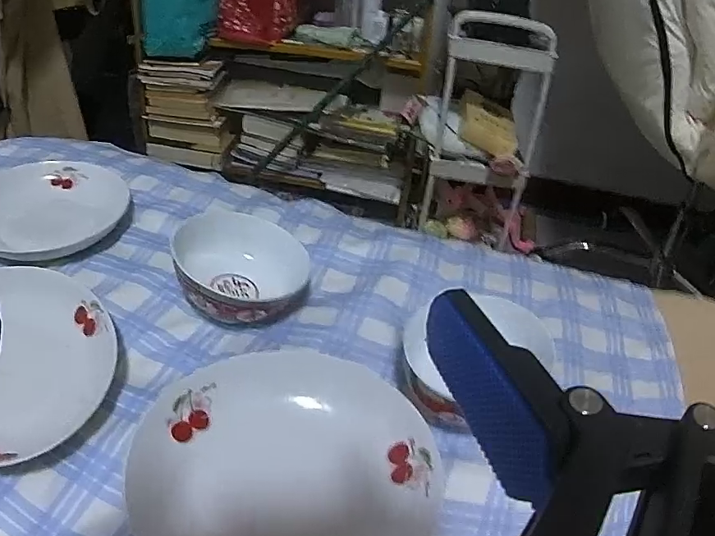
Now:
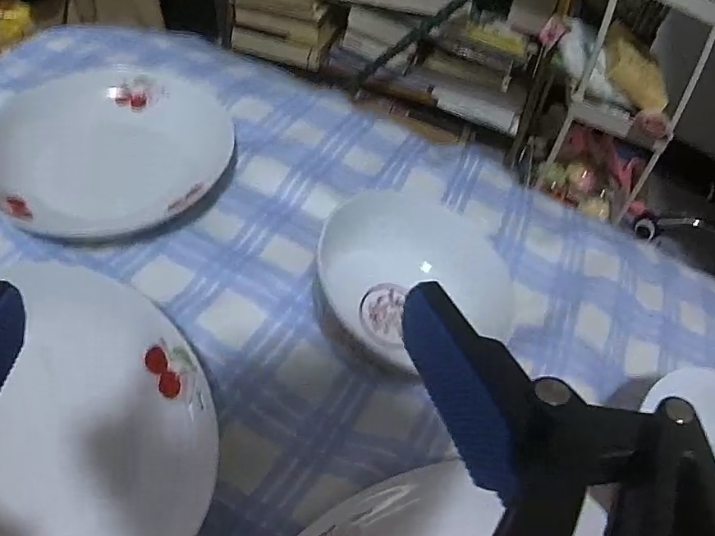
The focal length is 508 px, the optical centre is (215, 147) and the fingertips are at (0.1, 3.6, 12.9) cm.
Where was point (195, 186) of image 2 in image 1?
[104, 228]
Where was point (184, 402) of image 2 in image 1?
[98, 334]
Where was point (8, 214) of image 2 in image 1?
out of view
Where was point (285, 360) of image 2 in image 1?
[163, 316]
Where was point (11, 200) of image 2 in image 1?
out of view
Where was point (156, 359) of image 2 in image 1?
[81, 315]
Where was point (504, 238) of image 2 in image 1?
[322, 244]
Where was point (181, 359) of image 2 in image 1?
[96, 310]
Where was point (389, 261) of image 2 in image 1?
[230, 260]
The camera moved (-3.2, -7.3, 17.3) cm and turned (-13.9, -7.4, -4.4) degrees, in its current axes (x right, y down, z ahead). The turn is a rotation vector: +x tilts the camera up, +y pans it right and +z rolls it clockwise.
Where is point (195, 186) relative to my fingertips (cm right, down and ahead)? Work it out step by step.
Match in image 1: (104, 228)
Lens distortion: small
Corrected for the turn = (104, 228) rotated by (13.9, 7.4, 4.4) degrees = (171, 98)
Shift in y = 98 - 186 = -88 px
Pixels from centre = 98 - 147 = -49 px
Depth = (focal length * move down - pixels from centre * move ahead) / shift = (508 * (-7.3) - (-49) * 17.3) / (-88) = (-3708.4 - (-847.7)) / (-88) = -2860.7 / (-88) = 32.5 cm
Right of the camera = (x - centre x) * depth / focal length = (195 - 215) * 32.5 / 508 = -1.3 cm
Down from the camera = (y - centre y) * depth / focal length = (186 - 147) * 32.5 / 508 = 2.5 cm
From the fingertips = (right, down, depth) - fingertips = (-1.3, 2.5, 32.5) - (0.1, 3.6, 12.9) = (-1.4, -1.1, 19.6) cm
If I closed now, would that point be between the fingertips? no
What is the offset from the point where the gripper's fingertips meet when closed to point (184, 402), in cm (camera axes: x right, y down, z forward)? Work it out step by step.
Match in image 1: (98, 334)
Lens distortion: large, but it mostly cancels out here
Corrected for the turn = (98, 334) rotated by (13.9, 7.4, 4.4) degrees = (162, 194)
Shift in y = 194 - 402 = -208 px
Pixels from centre = 194 - 147 = 47 px
Depth = (focal length * move down - pixels from centre * move ahead) / shift = (508 * (-7.3) - 47 * 17.3) / (-208) = (-3708.4 - 813.1) / (-208) = -4521.5 / (-208) = 21.7 cm
Right of the camera: about -1.4 cm
Down from the camera: about 12.0 cm
From the fingertips = (right, down, depth) - fingertips = (-1.4, 12.0, 21.7) - (0.1, 3.6, 12.9) = (-1.5, 8.4, 8.8) cm
If I closed now, would that point be between the fingertips? no
